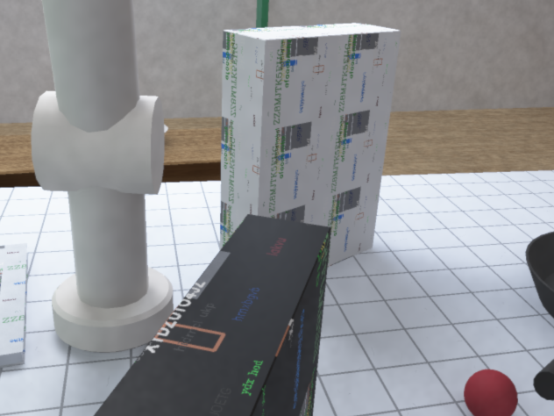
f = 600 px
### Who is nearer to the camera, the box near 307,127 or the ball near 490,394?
ball

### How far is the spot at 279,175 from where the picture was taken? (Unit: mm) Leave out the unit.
602

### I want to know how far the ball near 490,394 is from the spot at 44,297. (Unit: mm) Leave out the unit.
444

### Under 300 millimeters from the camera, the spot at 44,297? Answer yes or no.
No

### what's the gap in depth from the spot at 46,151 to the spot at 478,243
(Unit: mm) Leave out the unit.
313

